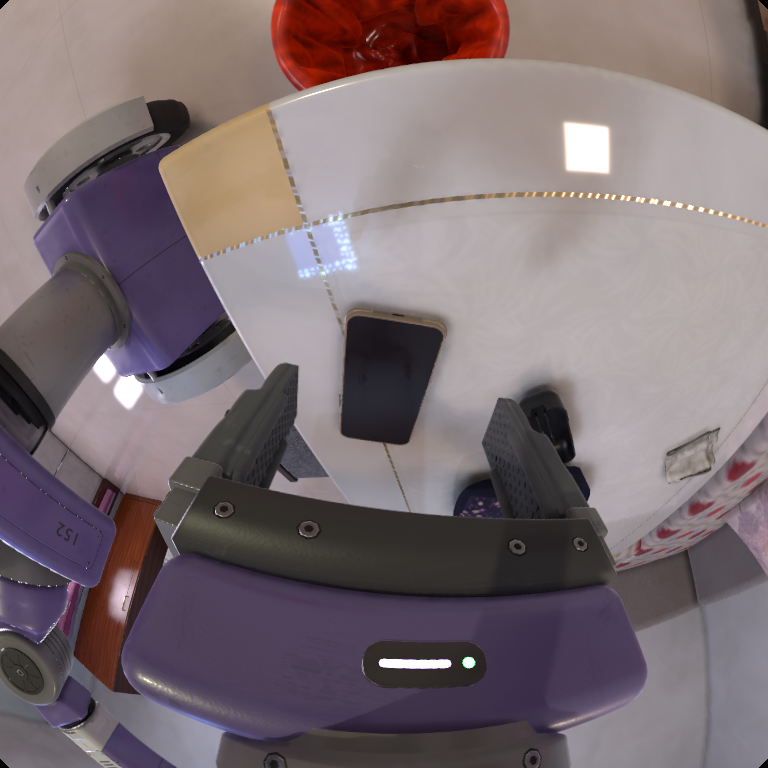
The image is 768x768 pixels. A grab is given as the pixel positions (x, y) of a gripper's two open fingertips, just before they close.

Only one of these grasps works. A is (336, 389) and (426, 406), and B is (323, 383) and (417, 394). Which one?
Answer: A

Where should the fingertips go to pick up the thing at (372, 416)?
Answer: [[336, 378], [431, 392]]

